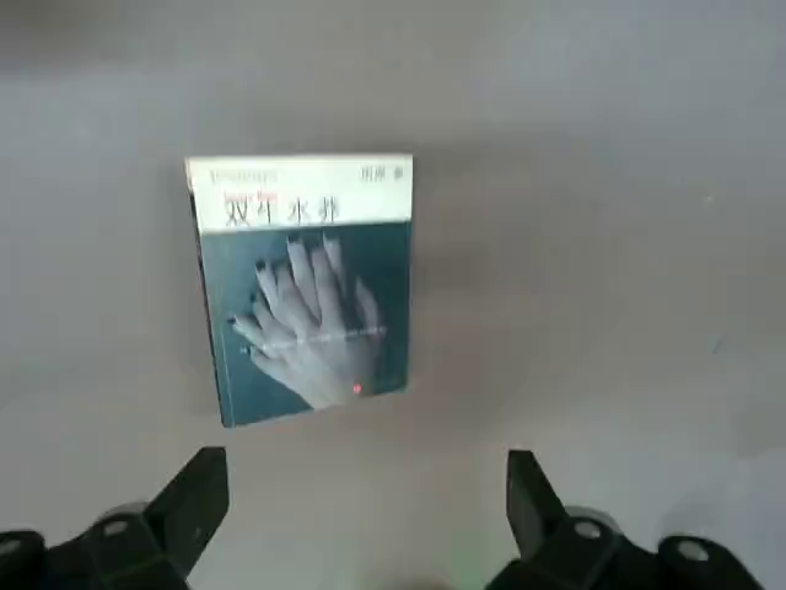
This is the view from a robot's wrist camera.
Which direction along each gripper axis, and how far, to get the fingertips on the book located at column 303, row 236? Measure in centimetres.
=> Left 6.6 centimetres, up 7.3 centimetres, forward 22.0 centimetres.
